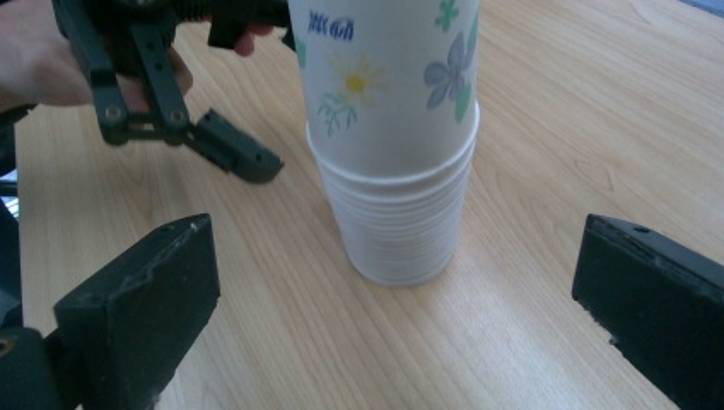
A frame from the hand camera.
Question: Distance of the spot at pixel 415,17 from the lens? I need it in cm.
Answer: 9.6cm

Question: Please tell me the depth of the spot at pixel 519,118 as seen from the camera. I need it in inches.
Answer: 11.5in

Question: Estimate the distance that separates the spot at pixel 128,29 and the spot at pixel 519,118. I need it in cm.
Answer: 26.1cm

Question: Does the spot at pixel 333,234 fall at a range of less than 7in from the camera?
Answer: No

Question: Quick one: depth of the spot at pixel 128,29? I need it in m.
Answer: 0.157m

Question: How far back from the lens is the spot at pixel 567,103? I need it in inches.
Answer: 11.5in

